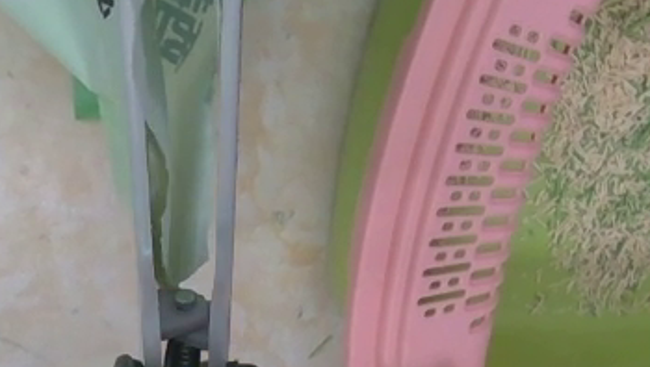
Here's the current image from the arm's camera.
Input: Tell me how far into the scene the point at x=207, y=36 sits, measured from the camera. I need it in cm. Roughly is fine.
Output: Roughly 13 centimeters.
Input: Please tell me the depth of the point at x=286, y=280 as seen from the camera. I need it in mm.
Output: Around 423 millimeters.
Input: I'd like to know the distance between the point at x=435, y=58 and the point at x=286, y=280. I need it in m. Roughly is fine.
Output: I'd say 0.16 meters.
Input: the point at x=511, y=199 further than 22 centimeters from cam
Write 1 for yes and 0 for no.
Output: 1
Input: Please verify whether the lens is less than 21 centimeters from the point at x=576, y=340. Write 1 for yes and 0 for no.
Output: 0
